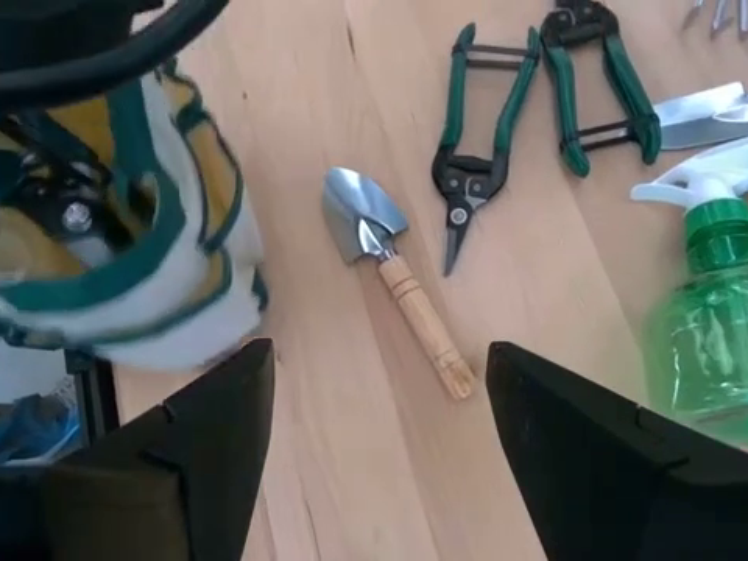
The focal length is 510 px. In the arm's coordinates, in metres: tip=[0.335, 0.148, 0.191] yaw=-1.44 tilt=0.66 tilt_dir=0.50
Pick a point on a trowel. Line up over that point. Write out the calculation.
Trowel: pixel (363, 217)
Where the gripper would land: (448, 389)
Gap right in the image ≈ -0.049 m
Gap up in the image ≈ 0.110 m
Image right, in the arm's axes = (cos(yaw), sin(yaw)) = (cos(-1.44), sin(-1.44)) = (0.130, -0.991)
Image up, in the arm's axes = (-sin(yaw), cos(yaw)) = (0.991, 0.130)
Move = gap right · image right + gap up · image up = -0.049 · (0.130, -0.991) + 0.110 · (0.991, 0.130) = (0.103, 0.063) m
Goal = tip + move = (0.335, 0.148) + (0.103, 0.063) = (0.438, 0.211) m
Length of the move = √(0.103² + 0.063²) = 0.121 m
Lined up before moving (within 0.02 m)? 0.121 ≥ 0.02, so no
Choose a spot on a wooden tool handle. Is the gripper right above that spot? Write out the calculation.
Wooden tool handle: pixel (423, 318)
Where the gripper would land: (448, 389)
Gap right in the image ≈ -0.013 m
Gap up in the image ≈ 0.041 m
Image right, in the arm's axes = (cos(yaw), sin(yaw)) = (cos(-1.44), sin(-1.44)) = (0.130, -0.991)
Image up, in the arm's axes = (-sin(yaw), cos(yaw)) = (0.991, 0.130)
Move = gap right · image right + gap up · image up = -0.013 · (0.130, -0.991) + 0.041 · (0.991, 0.130) = (0.039, 0.018) m
Goal = tip + move = (0.335, 0.148) + (0.039, 0.018) = (0.374, 0.166) m
Length of the move = √(0.039² + 0.018²) = 0.043 m
Lined up (within 0.02 m)? 0.043 ≥ 0.02, so no
